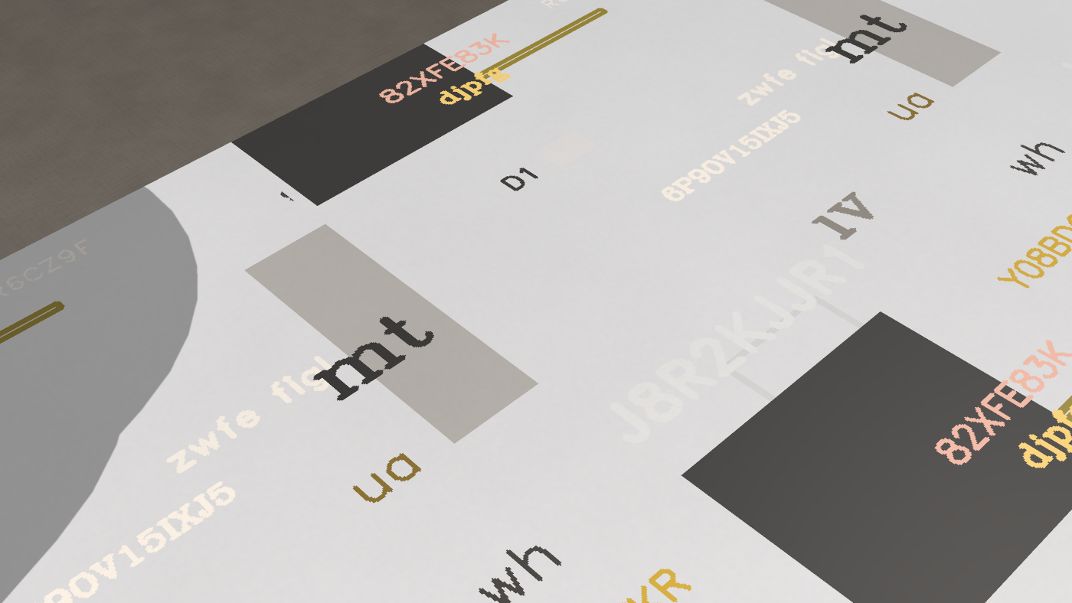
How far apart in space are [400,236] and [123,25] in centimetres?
180.1

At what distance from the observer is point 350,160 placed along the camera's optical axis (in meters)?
0.192

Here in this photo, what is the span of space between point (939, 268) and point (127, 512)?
0.105 m

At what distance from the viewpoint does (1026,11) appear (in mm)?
217

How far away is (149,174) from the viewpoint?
1.596 m

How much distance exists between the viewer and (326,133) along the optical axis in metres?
0.197

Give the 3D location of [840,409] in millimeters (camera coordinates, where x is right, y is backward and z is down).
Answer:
(36, -154, 13)

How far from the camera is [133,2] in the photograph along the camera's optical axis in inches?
74.55

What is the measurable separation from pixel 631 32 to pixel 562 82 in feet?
0.059

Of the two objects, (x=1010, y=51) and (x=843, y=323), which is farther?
(x=1010, y=51)

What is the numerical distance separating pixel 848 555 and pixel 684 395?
2.8cm

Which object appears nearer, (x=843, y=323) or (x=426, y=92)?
(x=843, y=323)

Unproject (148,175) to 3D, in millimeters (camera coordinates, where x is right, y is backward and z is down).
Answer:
(-470, -1594, -153)

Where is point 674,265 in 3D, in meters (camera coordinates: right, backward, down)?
(0.018, -0.174, -0.005)

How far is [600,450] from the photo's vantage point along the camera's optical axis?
0.151m

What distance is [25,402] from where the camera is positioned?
0.159 m

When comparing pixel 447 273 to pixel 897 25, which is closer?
pixel 447 273

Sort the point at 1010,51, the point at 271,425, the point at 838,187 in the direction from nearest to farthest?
1. the point at 271,425
2. the point at 838,187
3. the point at 1010,51

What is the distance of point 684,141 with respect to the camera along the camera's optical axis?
0.634 ft

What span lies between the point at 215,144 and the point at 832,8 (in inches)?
58.85

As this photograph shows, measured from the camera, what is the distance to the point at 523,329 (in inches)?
6.52

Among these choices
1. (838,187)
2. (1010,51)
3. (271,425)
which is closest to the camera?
(271,425)

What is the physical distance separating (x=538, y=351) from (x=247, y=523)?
41 mm
